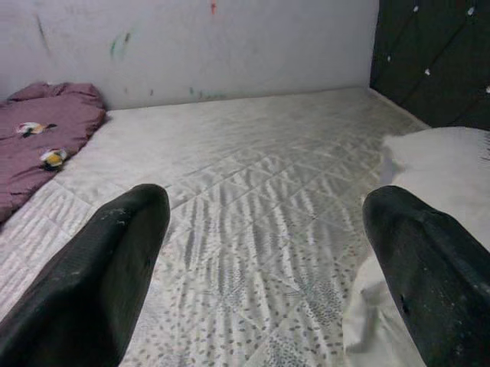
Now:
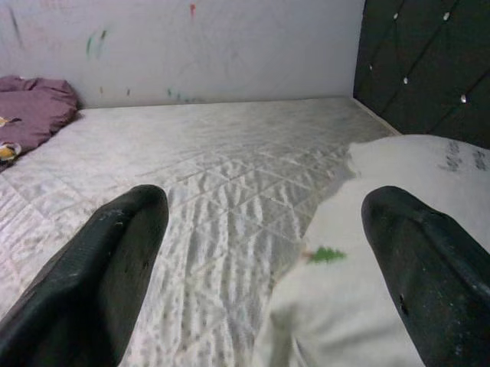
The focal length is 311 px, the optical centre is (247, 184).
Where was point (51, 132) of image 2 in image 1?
[87, 136]
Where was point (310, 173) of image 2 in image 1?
[346, 166]
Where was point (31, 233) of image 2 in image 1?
hidden
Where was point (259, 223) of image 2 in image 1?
[312, 214]
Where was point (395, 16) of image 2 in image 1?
[415, 9]
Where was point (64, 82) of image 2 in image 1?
[90, 86]
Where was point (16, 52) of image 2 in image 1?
[43, 59]
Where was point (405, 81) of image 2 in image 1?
[427, 72]
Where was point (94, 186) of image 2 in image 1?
hidden
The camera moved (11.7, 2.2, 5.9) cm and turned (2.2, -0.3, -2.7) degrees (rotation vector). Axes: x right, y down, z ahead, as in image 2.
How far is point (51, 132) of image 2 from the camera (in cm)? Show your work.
In image 1: (87, 136)
Lens distortion: small
Without the rotation = (87, 136) rotated by (-2.2, 0.3, 2.7) degrees = (92, 141)
Disparity in x = 92 − 51 = 41 px
Pixels from centre = 92 − 247 = -155 px
Depth = (focal length × move right − pixels from centre × move ahead) ÷ disparity = (311 × 11.7 − (-155) × 5.9) ÷ 41 = (3638.7 − (-914.5)) ÷ 41 = 4553.2 ÷ 41 = 111.1 cm
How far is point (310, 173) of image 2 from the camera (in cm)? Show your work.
In image 1: (346, 166)
Lens distortion: small
Without the rotation = (346, 166) rotated by (-2.2, 0.3, 2.7) degrees = (348, 183)
Disparity in x = 348 − 310 = 38 px
Pixels from centre = 348 − 247 = 101 px
Depth = (focal length × move right − pixels from centre × move ahead) ÷ disparity = (311 × 11.7 − 101 × 5.9) ÷ 38 = (3638.7 − 595.9) ÷ 38 = 3042.8 ÷ 38 = 80.1 cm
